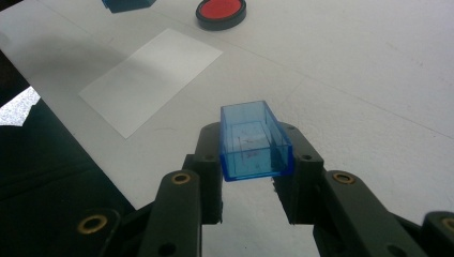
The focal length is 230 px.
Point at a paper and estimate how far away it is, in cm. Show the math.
Location: (133, 90)
Edge pixels: (103, 116), (190, 37)
Size in pixels = sqrt((190 - 103)^2 + (116 - 37)^2) = 118 px
Actual size ≈ 14.6 cm
Depth = focal length * actual size / size in pixels = 230 * 14.6 / 118 = 28.5 cm
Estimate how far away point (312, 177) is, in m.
0.07
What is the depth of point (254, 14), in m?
0.31
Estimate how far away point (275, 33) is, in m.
0.28
